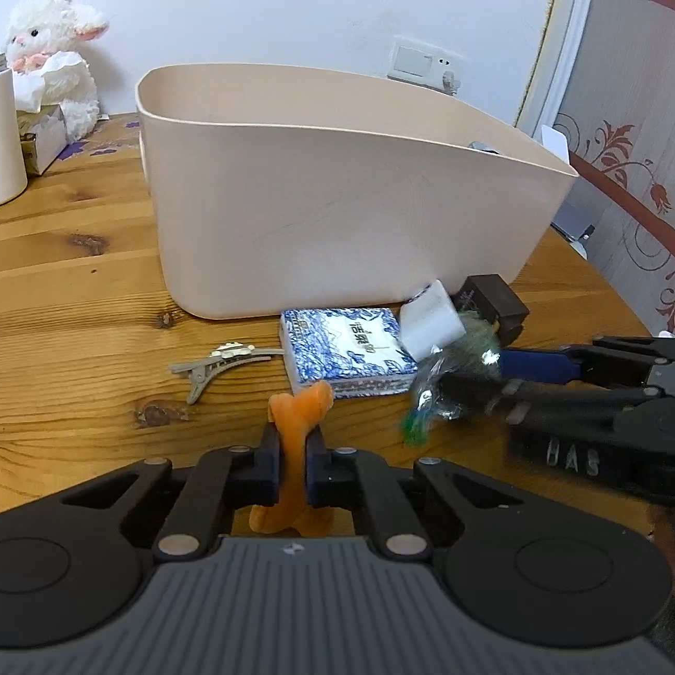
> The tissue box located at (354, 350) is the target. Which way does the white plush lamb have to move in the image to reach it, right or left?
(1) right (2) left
1
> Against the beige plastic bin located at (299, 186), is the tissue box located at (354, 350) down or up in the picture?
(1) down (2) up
1
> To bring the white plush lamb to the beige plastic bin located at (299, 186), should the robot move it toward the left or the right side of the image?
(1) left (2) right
2
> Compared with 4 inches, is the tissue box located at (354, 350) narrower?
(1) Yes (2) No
1
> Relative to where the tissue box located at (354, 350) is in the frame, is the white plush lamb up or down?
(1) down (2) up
2
